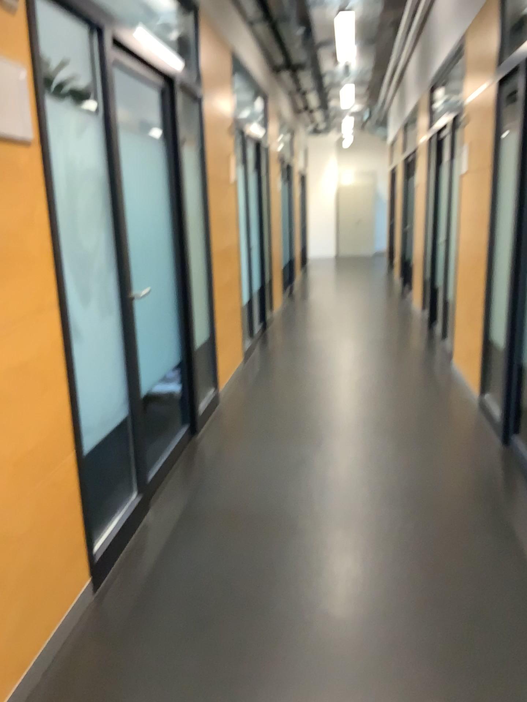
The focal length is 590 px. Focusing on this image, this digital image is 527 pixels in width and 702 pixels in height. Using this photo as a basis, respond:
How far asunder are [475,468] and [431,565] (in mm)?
935

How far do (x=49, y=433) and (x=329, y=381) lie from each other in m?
3.04

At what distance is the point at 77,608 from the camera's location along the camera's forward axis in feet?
6.74

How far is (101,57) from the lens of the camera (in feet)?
7.43

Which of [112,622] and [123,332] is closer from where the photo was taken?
[112,622]

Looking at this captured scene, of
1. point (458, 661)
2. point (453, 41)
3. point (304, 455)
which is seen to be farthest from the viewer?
point (453, 41)

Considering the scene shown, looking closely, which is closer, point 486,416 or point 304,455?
point 304,455

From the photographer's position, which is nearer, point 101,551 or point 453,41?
point 101,551

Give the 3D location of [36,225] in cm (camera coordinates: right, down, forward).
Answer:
(-69, -37, 178)

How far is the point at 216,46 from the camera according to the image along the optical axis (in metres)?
4.04

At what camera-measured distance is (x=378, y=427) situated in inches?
144

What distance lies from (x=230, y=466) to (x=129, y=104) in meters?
2.50

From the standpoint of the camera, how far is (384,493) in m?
2.85

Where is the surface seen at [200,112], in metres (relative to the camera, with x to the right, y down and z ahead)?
(-0.42, -1.54, 3.84)

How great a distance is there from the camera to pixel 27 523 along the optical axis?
1741mm

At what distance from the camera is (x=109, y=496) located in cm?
280

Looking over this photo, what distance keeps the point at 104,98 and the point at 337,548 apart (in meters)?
2.03

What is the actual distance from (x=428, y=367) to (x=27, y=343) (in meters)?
3.76

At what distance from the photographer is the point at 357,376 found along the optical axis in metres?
4.76

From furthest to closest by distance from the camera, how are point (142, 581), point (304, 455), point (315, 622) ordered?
point (304, 455) > point (142, 581) > point (315, 622)

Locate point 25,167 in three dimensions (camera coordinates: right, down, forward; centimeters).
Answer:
(-69, -53, 171)

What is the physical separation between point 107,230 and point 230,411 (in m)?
1.93

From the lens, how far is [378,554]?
237cm
